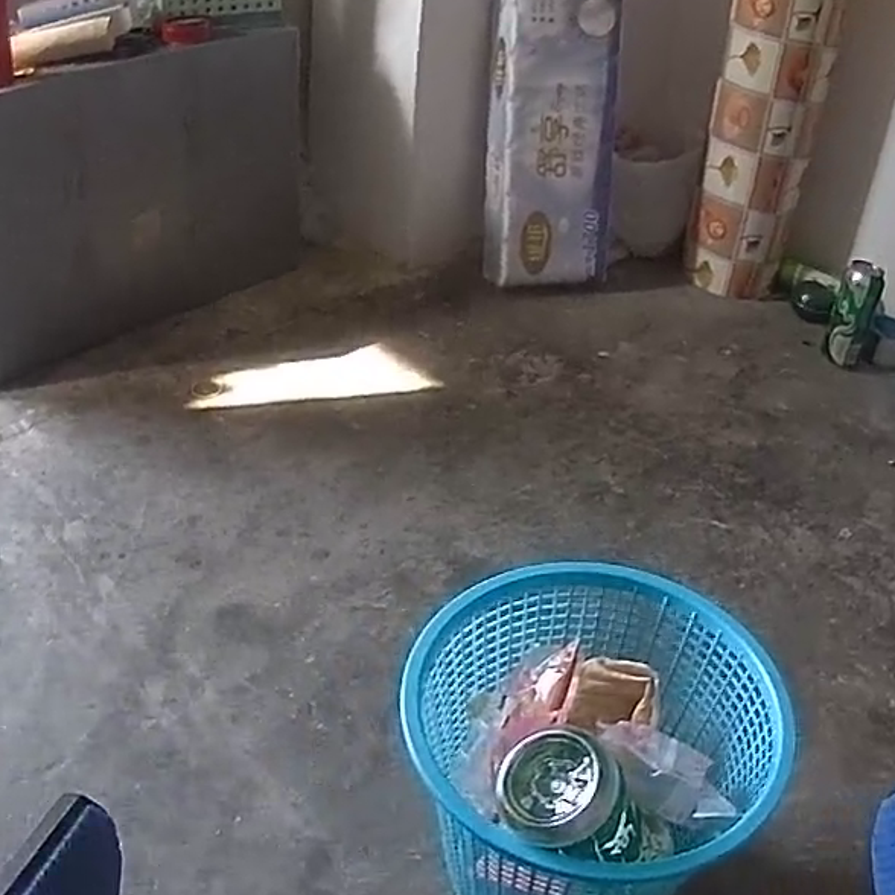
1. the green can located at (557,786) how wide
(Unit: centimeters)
roughly 6.9 centimeters
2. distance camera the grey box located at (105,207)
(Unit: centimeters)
111.0 centimeters from the camera.
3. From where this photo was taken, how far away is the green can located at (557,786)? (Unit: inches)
The green can located at (557,786) sits about 19.4 inches away.
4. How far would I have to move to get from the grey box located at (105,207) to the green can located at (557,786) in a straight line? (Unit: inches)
approx 39.4 inches
